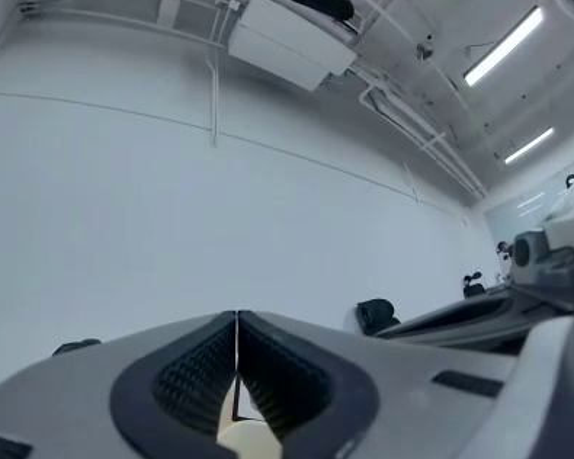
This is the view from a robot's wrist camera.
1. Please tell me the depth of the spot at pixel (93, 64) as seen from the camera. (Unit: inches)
Approximately 31.5 inches.
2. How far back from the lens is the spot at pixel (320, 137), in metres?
Approximately 1.829 metres.
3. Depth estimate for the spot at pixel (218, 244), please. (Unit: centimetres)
Approximately 99.5 centimetres.
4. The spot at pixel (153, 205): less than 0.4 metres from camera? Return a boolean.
False
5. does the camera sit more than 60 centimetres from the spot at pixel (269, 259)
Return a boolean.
True
